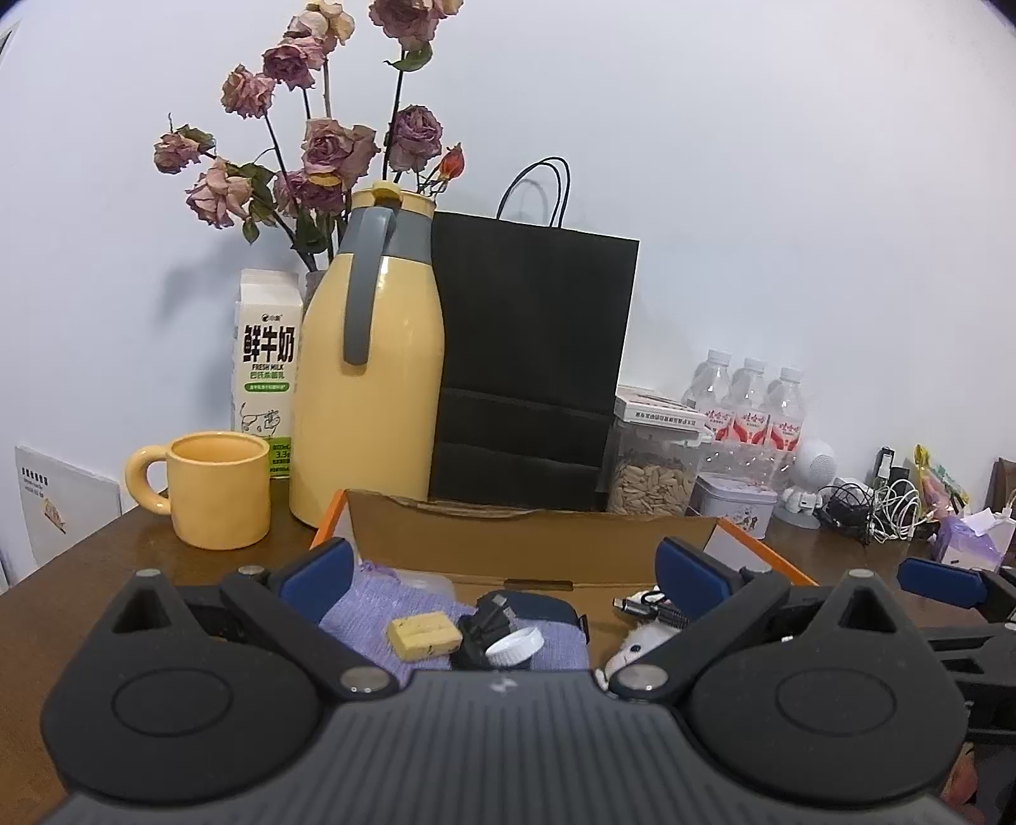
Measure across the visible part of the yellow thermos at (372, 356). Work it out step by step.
Physical size ~ 13.0 cm
Endpoints: (299, 348), (443, 365)
Size in the image = sqrt((443 - 299)**2 + (365 - 348)**2) = 145 px
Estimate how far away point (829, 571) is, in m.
0.458
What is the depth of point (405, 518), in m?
0.343
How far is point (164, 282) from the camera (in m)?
0.600
